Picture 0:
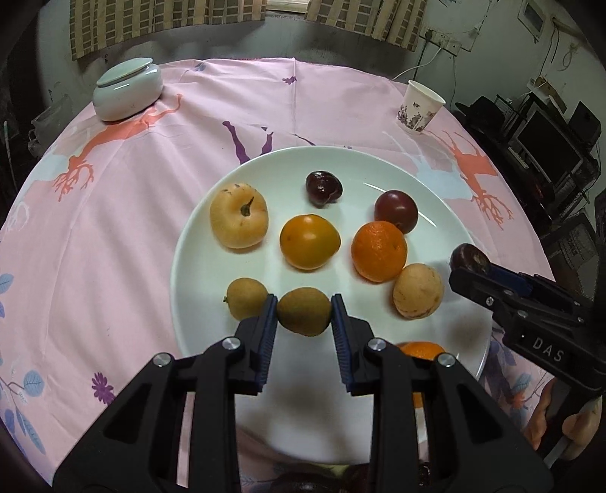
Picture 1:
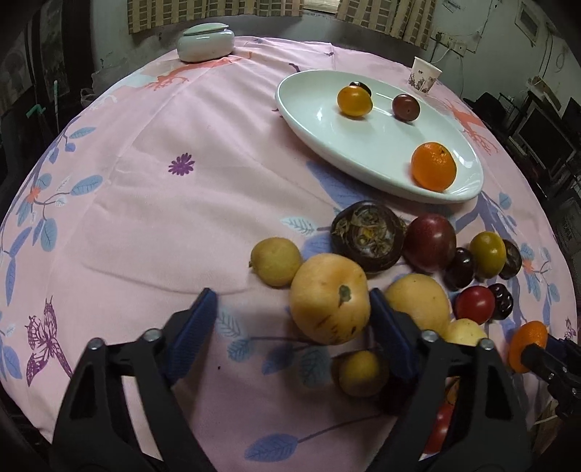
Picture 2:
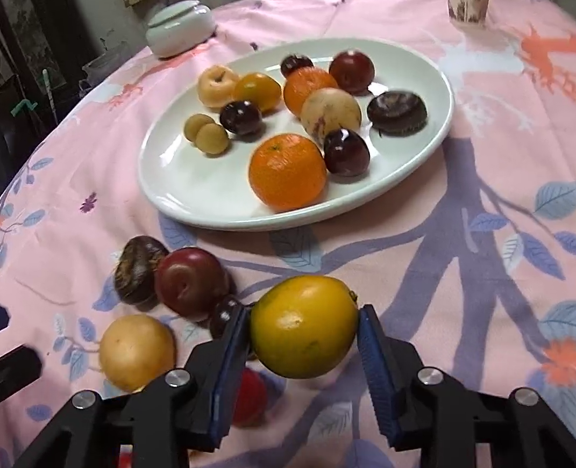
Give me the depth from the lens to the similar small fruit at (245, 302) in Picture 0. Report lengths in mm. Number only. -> 130
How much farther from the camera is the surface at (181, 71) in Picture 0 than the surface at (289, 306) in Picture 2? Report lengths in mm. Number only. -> 257
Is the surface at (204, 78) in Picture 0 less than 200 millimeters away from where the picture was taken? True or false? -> false
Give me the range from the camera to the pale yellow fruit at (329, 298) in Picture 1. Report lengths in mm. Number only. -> 95
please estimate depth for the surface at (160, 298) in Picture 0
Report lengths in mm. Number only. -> 145
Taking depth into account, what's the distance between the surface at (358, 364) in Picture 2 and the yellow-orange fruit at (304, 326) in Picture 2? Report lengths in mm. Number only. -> 57
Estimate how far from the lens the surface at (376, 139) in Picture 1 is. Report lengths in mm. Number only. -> 215
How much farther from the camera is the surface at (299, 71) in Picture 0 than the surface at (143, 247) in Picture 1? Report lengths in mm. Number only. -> 272
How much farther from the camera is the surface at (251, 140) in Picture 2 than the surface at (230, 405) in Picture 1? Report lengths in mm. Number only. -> 180
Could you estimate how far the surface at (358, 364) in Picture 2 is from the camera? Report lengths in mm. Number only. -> 143
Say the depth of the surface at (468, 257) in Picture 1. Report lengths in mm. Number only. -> 120
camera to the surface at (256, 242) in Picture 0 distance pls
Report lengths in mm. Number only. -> 163
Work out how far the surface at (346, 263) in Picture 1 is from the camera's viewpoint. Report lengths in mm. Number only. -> 106
